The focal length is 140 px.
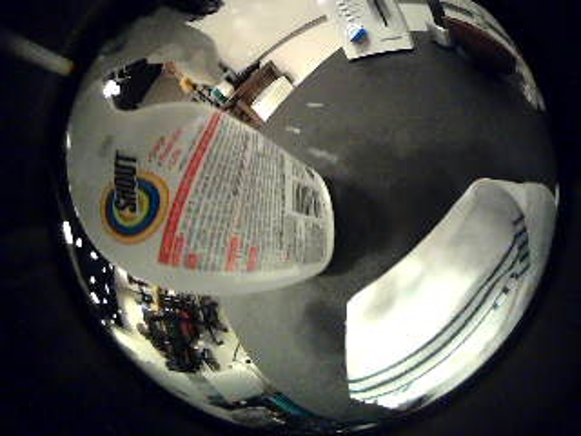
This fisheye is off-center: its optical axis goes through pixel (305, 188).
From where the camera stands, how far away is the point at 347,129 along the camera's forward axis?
0.539 feet

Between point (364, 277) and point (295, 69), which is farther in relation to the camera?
point (295, 69)

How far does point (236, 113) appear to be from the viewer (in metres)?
0.85

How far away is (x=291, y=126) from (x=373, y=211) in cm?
20.5

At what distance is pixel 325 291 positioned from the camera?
3.89 inches

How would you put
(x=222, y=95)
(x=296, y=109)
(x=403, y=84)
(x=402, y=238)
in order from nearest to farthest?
1. (x=402, y=238)
2. (x=403, y=84)
3. (x=296, y=109)
4. (x=222, y=95)

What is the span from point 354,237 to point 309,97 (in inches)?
10.93

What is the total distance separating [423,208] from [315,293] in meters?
0.12

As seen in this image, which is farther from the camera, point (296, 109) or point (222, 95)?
point (222, 95)

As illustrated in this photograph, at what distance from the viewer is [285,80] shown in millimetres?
692

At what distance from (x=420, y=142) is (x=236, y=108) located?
107.0 centimetres

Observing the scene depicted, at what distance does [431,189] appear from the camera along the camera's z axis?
88 millimetres

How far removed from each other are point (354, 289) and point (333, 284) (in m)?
0.02

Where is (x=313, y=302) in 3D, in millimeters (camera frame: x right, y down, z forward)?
(4, 108, 99)

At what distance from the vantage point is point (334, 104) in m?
0.20

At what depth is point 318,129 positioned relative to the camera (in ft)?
0.64

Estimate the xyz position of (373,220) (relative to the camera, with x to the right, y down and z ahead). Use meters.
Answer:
(0.054, 0.031, 0.106)

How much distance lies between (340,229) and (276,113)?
30.4 centimetres

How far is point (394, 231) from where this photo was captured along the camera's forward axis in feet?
0.30

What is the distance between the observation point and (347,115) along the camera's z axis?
6.92 inches

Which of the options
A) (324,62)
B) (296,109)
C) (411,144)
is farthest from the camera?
(324,62)

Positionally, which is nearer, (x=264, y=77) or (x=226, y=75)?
(x=264, y=77)

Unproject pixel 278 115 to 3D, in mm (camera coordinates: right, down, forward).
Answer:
(-72, -162, 296)
